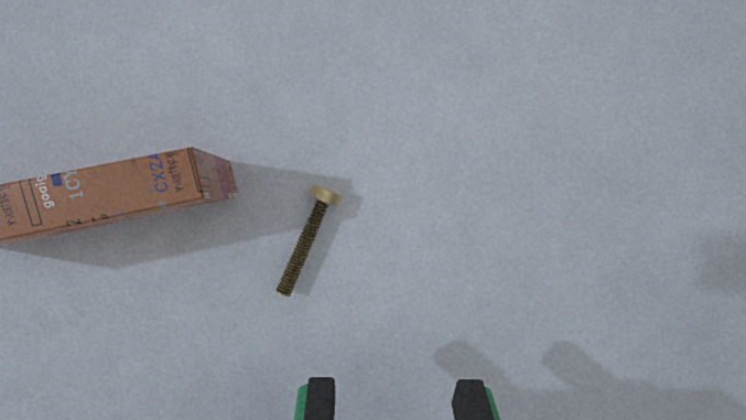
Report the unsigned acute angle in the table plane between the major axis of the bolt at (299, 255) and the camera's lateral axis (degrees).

66

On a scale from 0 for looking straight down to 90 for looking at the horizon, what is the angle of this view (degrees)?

8

